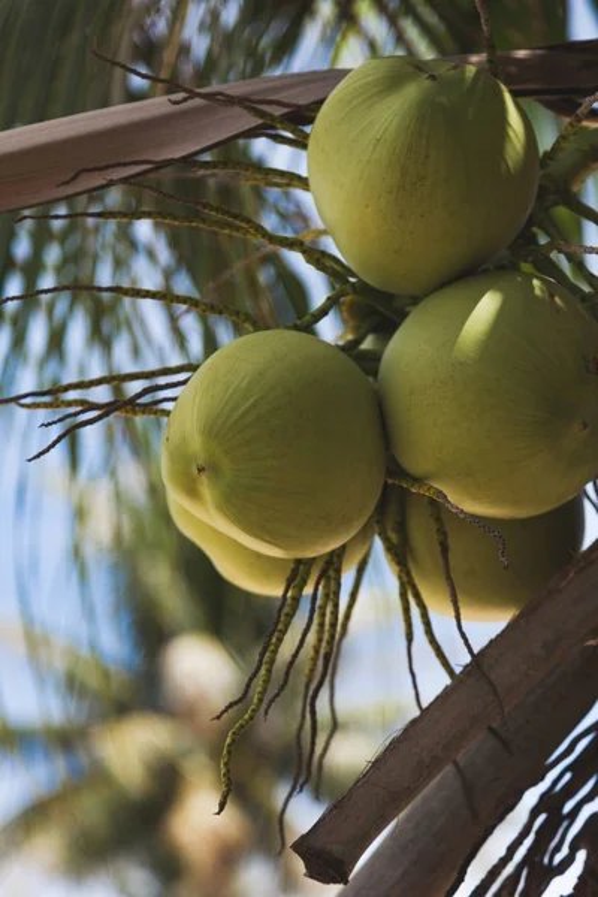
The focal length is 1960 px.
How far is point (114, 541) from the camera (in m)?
2.43
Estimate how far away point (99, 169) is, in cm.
170.3
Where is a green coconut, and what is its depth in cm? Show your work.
Pixel: (422, 171)
Opposite edges: (404, 290), (437, 63)
Apparent size = sqrt((437 - 404)^2 + (290 - 63)^2) = 229 px
Real size ≈ 20.1 cm
Distance = focal length * real size / apparent size = 1960 * 20.1 / 229 = 172.0 cm
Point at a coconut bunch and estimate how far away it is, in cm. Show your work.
Pixel: (431, 384)
Opposite edges: (350, 568), (471, 66)
Apparent size = sqrt((471 - 350)^2 + (568 - 66)^2) = 516 px
Real size ≈ 44.6 cm
Distance = focal length * real size / apparent size = 1960 * 44.6 / 516 = 169.4 cm
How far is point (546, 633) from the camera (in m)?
1.62
